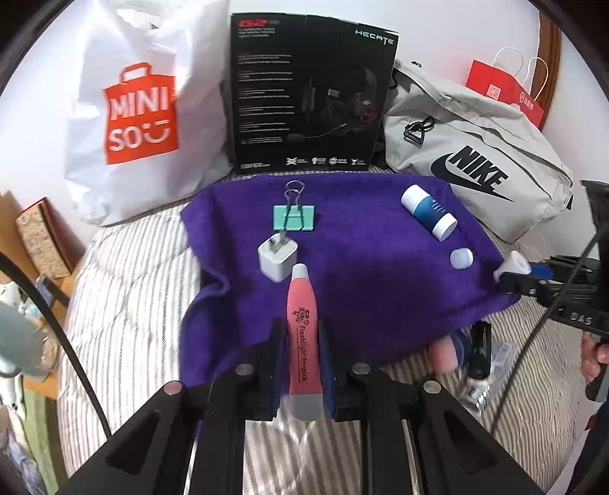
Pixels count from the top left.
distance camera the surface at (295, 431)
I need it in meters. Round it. 0.14
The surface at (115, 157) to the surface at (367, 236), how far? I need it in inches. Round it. 12
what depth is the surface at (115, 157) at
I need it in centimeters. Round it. 17
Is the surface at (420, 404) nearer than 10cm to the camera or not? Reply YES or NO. YES
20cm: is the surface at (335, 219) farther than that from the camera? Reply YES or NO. YES
